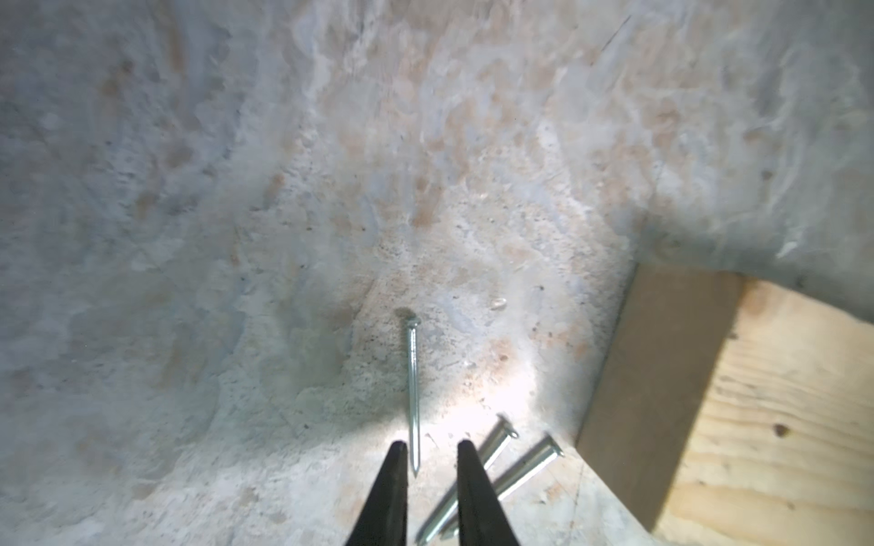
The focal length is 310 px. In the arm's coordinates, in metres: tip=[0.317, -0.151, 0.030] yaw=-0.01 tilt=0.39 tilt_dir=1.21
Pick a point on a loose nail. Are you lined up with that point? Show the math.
Loose nail: at (412, 387)
Going straight down, the gripper lands at: (423, 412)
Offset right in the picture ≈ -0.004 m
Offset up in the picture ≈ 0.010 m
Picture right, in the arm's axes = (cos(yaw), sin(yaw)) = (cos(-0.01), sin(-0.01)) = (1.000, -0.010)
Picture up, in the arm's axes = (-sin(yaw), cos(yaw)) = (0.010, 1.000)
Move = offset right × picture right + offset up × picture up = -0.004 × (1.000, -0.010) + 0.010 × (0.010, 1.000) = (-0.004, 0.010) m
Goal = tip + move = (0.317, -0.151) + (-0.004, 0.010) = (0.313, -0.141) m
Distance to move = √((-0.004)² + 0.010²) = 0.011 m
Lined up (within 0.02 m)? 0.011 < 0.02, so yes
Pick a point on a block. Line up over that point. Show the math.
Block: at (756, 402)
Going straight down, the gripper lands at: (423, 412)
Offset right in the picture ≈ 0.097 m
Offset up in the picture ≈ 0.015 m
Picture right, in the arm's axes = (cos(yaw), sin(yaw)) = (cos(-0.01), sin(-0.01)) = (1.000, -0.010)
Picture up, in the arm's axes = (-sin(yaw), cos(yaw)) = (0.010, 1.000)
Move = offset right × picture right + offset up × picture up = 0.097 × (1.000, -0.010) + 0.015 × (0.010, 1.000) = (0.097, 0.014) m
Goal = tip + move = (0.317, -0.151) + (0.097, 0.014) = (0.414, -0.137) m
Distance to move = √(0.097² + 0.014²) = 0.098 m
Lined up before the move (within 0.02 m)? 0.098 ≥ 0.02, so no
